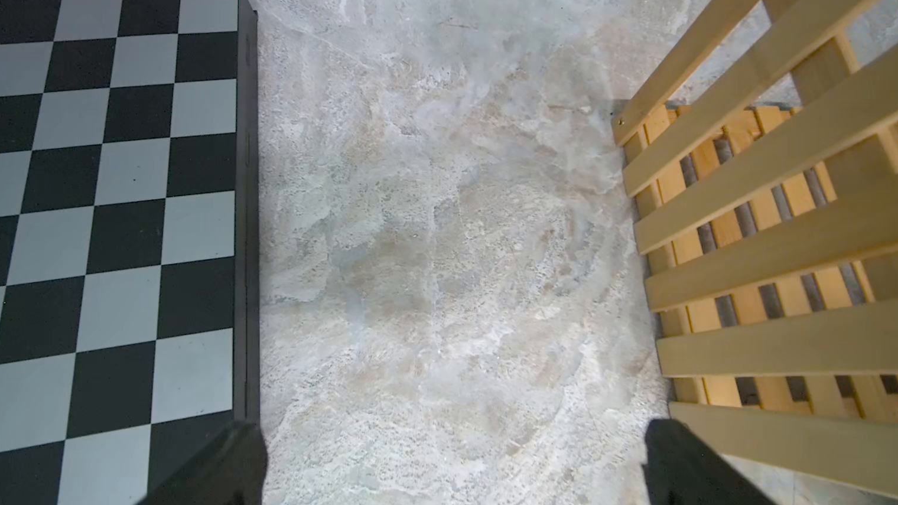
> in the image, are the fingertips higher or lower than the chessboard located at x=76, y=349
lower
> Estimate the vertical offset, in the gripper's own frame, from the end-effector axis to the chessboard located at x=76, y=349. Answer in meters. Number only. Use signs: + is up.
-0.052
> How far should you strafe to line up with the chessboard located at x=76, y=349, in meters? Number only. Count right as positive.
-0.180
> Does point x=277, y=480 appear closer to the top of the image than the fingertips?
no
